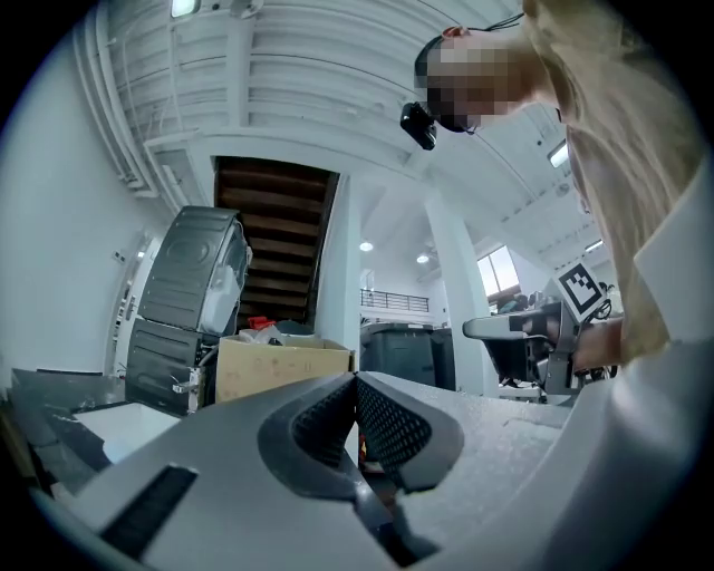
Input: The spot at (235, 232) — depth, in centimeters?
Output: About 104.9 cm.
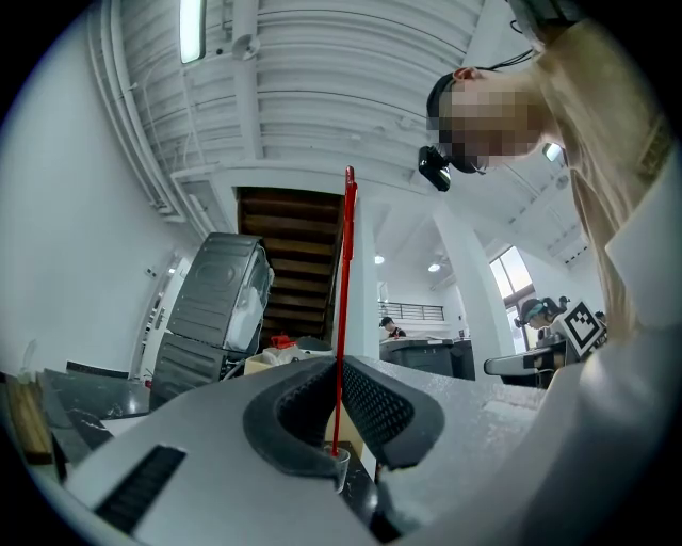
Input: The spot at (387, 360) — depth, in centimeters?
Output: About 103.8 cm.
